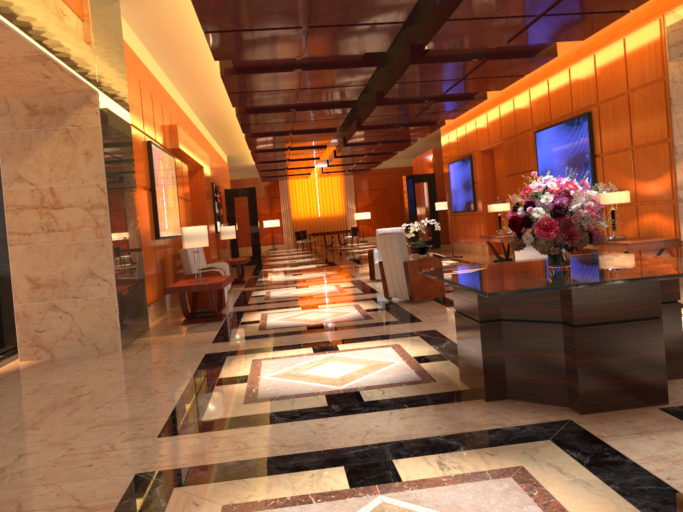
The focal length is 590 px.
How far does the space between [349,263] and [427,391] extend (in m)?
12.4

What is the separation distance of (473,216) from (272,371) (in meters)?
11.6

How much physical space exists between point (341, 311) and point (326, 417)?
413cm

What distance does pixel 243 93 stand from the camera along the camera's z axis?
9.20m

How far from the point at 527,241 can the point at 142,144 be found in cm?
616

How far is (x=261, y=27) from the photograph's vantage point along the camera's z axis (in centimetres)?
623

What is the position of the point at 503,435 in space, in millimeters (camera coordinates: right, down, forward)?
(842, 1051, 3065)

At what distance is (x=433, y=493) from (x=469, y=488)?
15 cm

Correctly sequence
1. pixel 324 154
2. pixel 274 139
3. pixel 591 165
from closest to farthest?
pixel 591 165 → pixel 274 139 → pixel 324 154

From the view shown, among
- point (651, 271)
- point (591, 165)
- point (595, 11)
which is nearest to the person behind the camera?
point (651, 271)

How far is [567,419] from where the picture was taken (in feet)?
10.5

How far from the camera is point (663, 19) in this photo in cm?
761

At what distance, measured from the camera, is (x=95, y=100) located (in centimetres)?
618

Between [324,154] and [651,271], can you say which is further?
[324,154]

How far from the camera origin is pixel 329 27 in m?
6.42

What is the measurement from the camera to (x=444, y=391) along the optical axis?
3.89m

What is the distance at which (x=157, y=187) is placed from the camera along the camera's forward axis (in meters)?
8.81

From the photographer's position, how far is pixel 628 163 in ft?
28.1

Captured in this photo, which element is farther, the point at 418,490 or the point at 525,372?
the point at 525,372

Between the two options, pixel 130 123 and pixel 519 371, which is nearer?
pixel 519 371

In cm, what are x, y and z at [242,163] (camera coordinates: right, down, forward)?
(-454, -315, 2710)

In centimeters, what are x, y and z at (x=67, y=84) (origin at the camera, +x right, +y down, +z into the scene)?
(-268, -145, 578)

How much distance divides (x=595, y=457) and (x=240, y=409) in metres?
2.17
